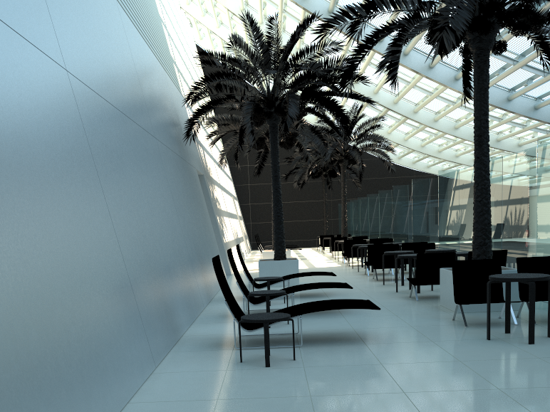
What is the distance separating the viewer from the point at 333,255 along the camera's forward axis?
2720 cm

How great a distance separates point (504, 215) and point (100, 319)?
953cm

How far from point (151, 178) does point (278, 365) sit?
4.52 m

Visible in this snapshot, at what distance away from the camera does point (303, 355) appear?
7.03m

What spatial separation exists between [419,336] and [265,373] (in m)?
2.58

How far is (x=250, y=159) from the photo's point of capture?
4083 centimetres

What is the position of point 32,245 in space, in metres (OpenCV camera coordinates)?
(-1.69, 0.27, 4.28)

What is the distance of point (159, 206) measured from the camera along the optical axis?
10.0 metres

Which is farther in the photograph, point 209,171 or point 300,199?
point 300,199

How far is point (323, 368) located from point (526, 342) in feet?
8.69

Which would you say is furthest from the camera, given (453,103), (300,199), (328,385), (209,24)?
(300,199)

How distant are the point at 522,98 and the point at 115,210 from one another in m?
18.6

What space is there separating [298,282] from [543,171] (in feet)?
23.1

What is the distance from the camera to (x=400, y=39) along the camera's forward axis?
9480 millimetres

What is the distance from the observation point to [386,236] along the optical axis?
24.0 meters

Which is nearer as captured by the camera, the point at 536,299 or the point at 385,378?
the point at 385,378

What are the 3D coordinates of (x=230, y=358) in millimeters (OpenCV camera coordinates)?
(-515, 1763, 7018)

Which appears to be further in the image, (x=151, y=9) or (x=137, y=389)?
(x=151, y=9)

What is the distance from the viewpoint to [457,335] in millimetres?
7892

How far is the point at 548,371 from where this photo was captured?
19.3ft

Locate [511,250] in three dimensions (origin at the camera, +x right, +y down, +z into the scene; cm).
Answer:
(455, 87, 1217)

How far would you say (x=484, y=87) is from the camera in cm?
1041

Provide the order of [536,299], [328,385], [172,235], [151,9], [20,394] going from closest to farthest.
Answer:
1. [20,394]
2. [328,385]
3. [536,299]
4. [172,235]
5. [151,9]
